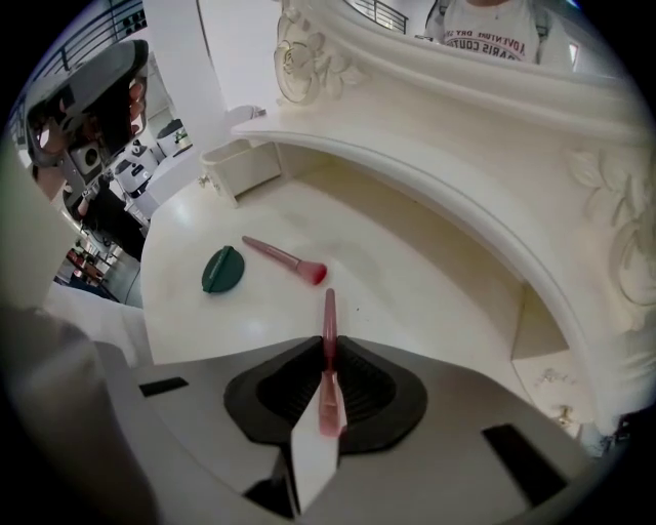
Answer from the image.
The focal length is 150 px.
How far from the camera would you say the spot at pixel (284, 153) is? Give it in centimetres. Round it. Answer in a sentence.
From the lens, the spot at pixel (284, 153) is about 21 centimetres away.
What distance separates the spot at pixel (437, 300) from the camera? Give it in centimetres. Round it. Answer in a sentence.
The spot at pixel (437, 300) appears at a camera distance of 13 centimetres.
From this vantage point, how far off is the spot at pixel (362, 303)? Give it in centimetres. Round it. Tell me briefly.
The depth of the spot at pixel (362, 303) is 13 centimetres.
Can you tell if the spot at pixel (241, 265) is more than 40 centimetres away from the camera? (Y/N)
N.
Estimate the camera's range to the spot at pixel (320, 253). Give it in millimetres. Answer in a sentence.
The spot at pixel (320, 253) has a depth from the camera of 162 millimetres.
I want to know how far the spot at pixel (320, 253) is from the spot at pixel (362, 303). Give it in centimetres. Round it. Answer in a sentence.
The real-world distance between the spot at pixel (320, 253) and the spot at pixel (362, 303) is approximately 7 centimetres.
